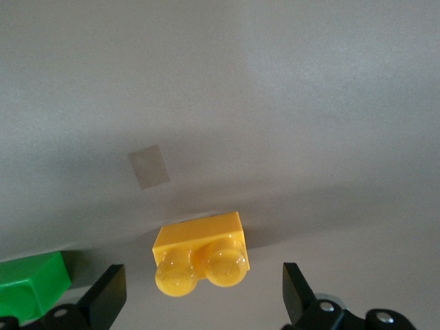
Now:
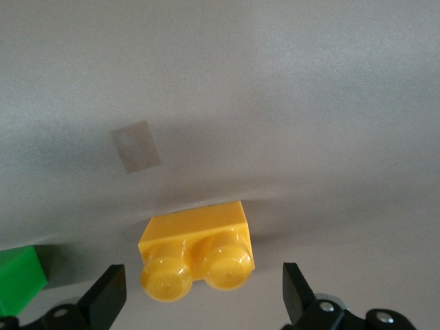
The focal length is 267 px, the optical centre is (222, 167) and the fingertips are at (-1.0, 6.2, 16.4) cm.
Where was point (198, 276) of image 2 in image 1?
[202, 275]
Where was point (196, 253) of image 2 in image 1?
[200, 256]
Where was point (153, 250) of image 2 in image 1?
[165, 254]
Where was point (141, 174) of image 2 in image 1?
[153, 190]
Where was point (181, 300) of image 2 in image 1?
[189, 294]
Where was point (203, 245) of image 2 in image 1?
[206, 249]
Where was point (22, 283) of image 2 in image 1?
[52, 283]
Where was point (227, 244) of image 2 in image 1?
[226, 248]
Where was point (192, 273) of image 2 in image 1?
[197, 272]
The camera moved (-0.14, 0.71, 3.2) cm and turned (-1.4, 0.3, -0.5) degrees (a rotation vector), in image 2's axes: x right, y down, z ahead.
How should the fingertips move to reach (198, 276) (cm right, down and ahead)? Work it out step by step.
In image 1: (202, 275)
Lens distortion: small
With the camera's turn undone = (202, 275) rotated by (1.4, -0.3, 0.5) degrees = (200, 267)
Shift in y = 267 - 276 = -9 px, too small to triangulate
Depth ≈ 15.7 cm
Right of the camera = (x - centre x) · depth / focal length = (198 - 222) · 15.7 / 267 = -1.4 cm
Down from the camera = (y - centre y) · depth / focal length = (276 - 167) · 15.7 / 267 = 6.4 cm
Offset = (right, down, depth) - fingertips = (-1.4, 6.4, 15.7) - (-1.0, 6.2, 16.4) = (-0.4, 0.2, -0.7) cm
Between the fingers? yes
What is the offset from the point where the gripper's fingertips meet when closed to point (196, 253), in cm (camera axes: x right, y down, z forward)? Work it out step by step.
In image 1: (200, 256)
Lens distortion: small
With the camera's turn undone = (200, 256) rotated by (1.4, -0.3, 0.5) degrees = (198, 249)
Shift in y = 249 - 253 = -4 px, too small to triangulate
Depth ≈ 15.9 cm
Right of the camera = (x - centre x) · depth / focal length = (196 - 222) · 15.9 / 267 = -1.5 cm
Down from the camera = (y - centre y) · depth / focal length = (253 - 167) · 15.9 / 267 = 5.1 cm
Offset = (right, down, depth) - fingertips = (-1.5, 5.1, 15.9) - (-1.0, 6.2, 16.4) = (-0.5, -1.1, -0.5) cm
Between the fingers? maybe
